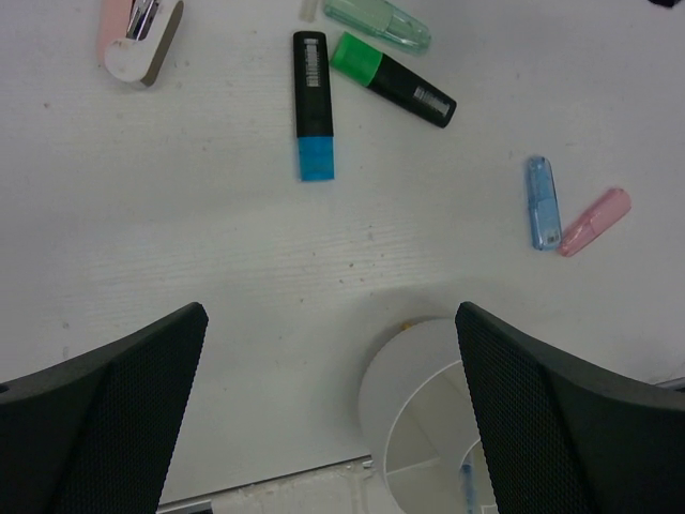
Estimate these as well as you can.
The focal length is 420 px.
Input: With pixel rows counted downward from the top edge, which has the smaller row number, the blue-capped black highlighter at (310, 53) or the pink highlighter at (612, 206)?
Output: the blue-capped black highlighter
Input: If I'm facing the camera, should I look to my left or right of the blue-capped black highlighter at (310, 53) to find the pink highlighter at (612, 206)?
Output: left
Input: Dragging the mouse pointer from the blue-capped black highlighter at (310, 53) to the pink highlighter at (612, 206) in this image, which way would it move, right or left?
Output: right
